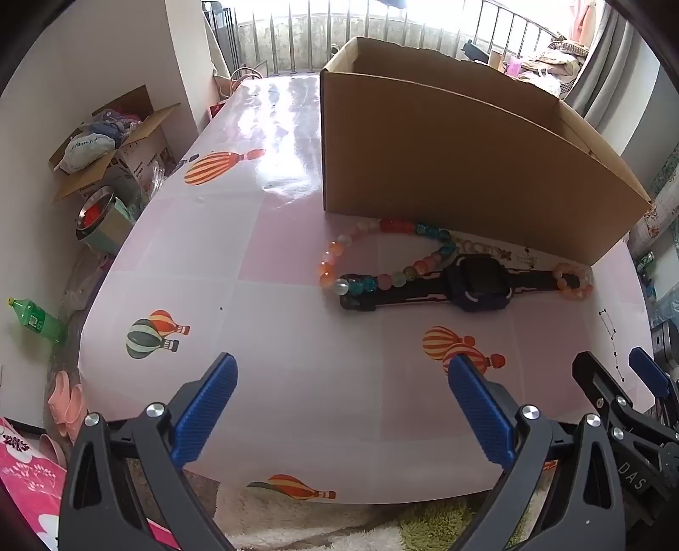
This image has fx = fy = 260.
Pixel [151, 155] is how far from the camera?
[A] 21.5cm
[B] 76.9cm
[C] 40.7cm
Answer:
B
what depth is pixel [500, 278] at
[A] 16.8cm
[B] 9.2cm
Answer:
A
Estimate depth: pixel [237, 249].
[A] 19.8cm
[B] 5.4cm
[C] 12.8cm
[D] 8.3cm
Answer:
A
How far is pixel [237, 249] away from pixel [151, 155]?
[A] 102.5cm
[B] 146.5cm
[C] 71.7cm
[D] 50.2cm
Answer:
A
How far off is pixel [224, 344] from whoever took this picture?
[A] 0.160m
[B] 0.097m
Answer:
A
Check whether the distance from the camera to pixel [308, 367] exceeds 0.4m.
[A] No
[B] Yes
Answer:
A
